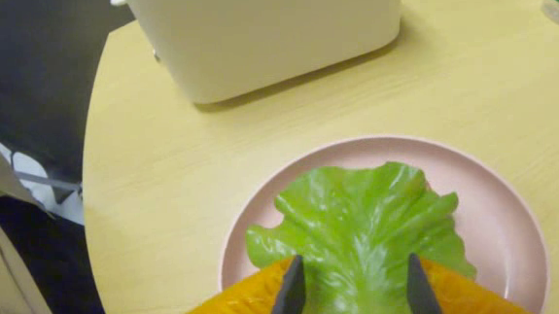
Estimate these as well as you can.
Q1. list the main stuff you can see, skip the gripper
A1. table, plate, green leaf, white container

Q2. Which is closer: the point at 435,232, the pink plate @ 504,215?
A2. the point at 435,232

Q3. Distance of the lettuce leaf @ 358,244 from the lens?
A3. 14.3 cm

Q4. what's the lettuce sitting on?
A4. a pink plate

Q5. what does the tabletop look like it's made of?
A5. light wood or wood laminate

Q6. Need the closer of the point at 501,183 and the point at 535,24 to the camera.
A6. the point at 501,183

